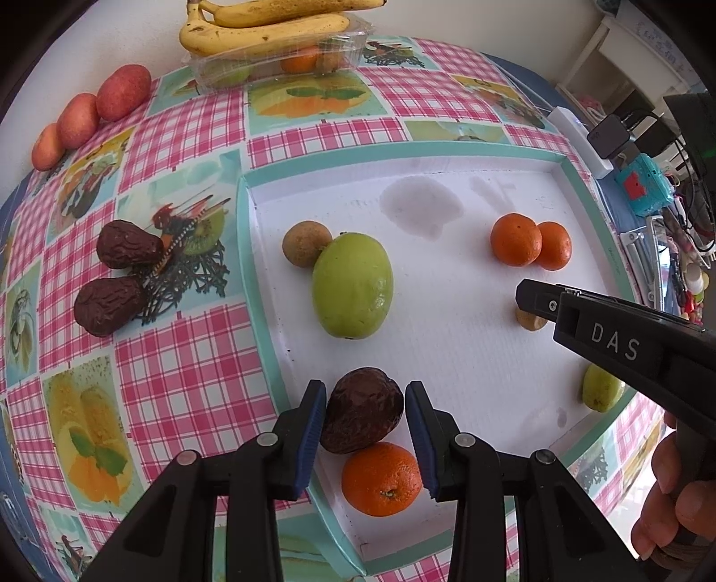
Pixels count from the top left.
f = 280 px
is the spot at column 412, row 310 more distant from the lens than the spot at column 365, row 277
A. No
B. Yes
B
